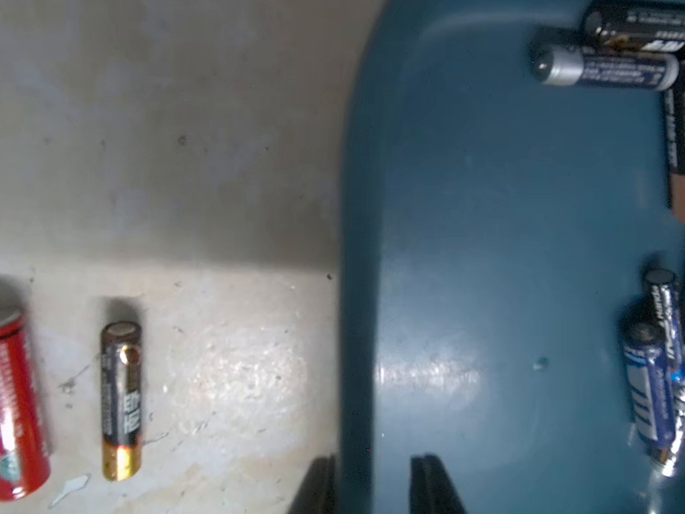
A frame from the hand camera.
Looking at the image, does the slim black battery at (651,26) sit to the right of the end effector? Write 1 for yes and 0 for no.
1
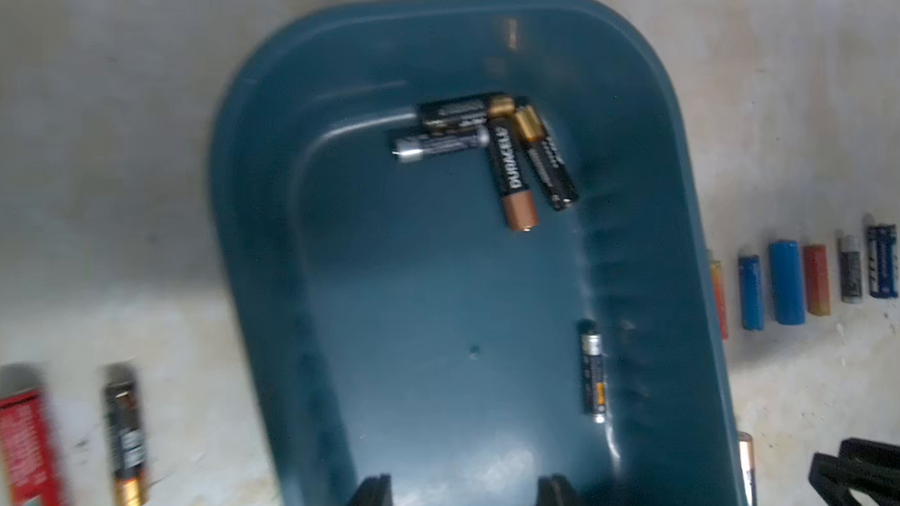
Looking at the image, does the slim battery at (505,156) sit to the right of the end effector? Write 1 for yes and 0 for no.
1
